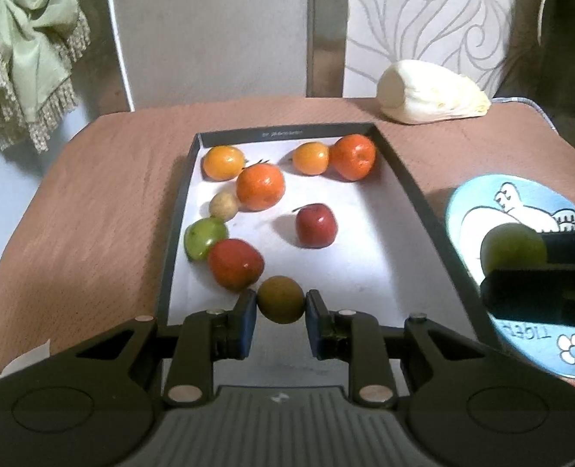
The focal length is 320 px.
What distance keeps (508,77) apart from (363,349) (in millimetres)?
766

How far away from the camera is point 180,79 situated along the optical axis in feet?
1.388

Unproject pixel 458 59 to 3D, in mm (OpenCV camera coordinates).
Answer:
(349, -347, 519)

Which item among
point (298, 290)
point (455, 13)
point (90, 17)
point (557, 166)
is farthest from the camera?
point (455, 13)

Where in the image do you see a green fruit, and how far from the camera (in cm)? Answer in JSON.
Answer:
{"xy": [204, 238], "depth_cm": 21.2}

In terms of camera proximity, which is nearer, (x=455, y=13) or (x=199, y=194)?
(x=199, y=194)

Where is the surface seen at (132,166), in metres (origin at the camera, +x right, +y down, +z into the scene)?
(-0.168, -0.072, 0.318)

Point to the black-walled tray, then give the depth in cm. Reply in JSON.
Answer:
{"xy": [407, 186], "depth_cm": 23.8}

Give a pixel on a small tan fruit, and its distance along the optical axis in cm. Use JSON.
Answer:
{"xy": [223, 205], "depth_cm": 24.4}

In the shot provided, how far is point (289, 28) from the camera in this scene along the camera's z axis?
0.398 meters

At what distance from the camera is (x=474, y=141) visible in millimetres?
365

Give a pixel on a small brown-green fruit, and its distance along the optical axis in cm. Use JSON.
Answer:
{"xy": [280, 305], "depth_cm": 14.4}

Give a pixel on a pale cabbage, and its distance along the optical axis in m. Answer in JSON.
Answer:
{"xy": [432, 92], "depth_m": 0.343}

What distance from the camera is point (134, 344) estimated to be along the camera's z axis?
78 millimetres

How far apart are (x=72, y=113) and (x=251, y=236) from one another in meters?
0.453

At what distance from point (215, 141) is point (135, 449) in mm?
284

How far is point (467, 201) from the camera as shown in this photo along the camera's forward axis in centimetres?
24.1

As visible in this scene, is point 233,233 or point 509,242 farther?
point 233,233

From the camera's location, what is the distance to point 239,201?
0.268 meters

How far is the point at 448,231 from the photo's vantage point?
7.85 inches

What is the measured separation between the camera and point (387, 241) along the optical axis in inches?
9.43

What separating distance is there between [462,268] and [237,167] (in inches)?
7.96

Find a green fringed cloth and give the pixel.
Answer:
(9, 38)
